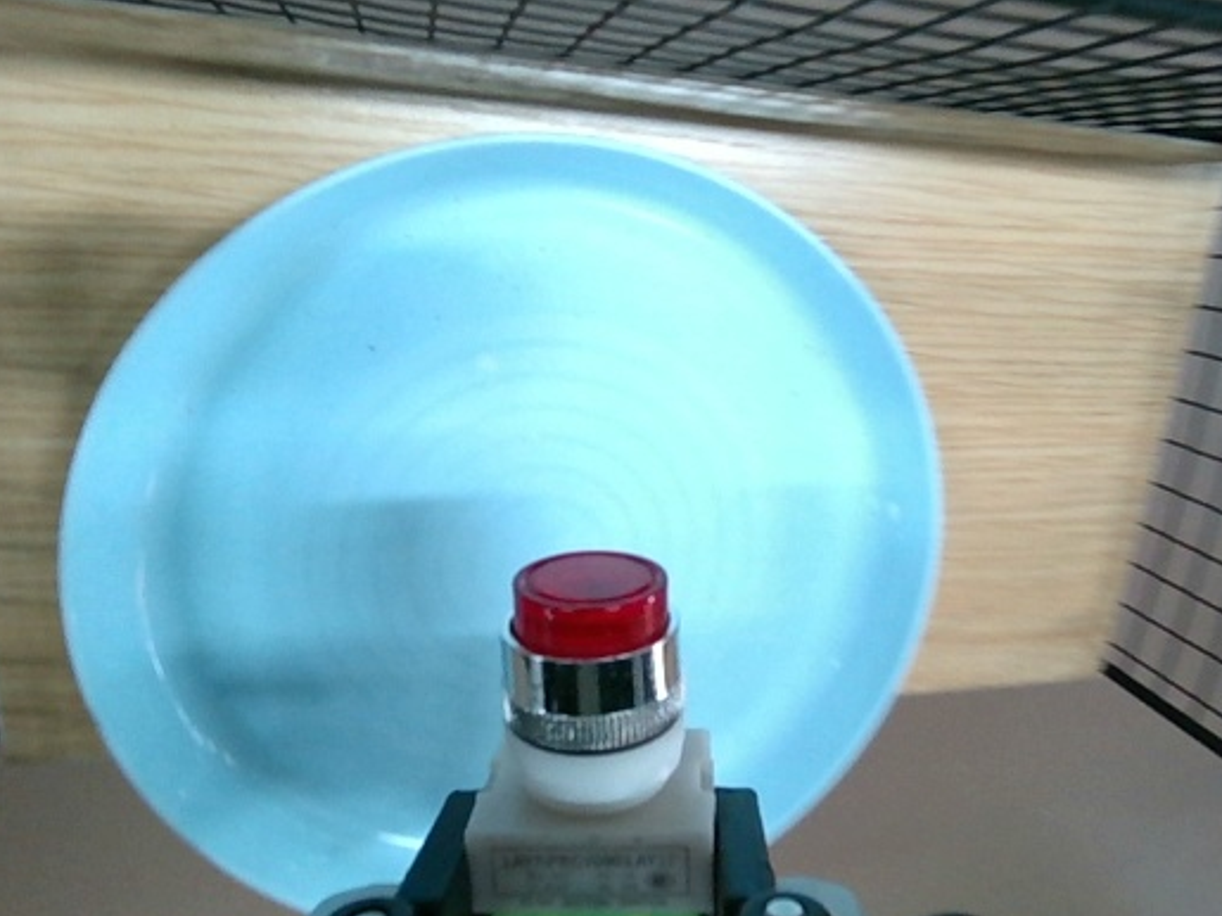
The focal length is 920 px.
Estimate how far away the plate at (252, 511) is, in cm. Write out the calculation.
True span: about 19.0 cm
Edges: (61, 576), (933, 439)
Span in the image = sqrt((933 - 61)^2 + (576 - 439)^2) = 883 px
Depth = focal length * true span / span in the image = 920 * 19.0 / 883 = 19.8 cm
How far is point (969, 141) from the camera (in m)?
0.222
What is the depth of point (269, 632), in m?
0.202
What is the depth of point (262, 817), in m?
0.205
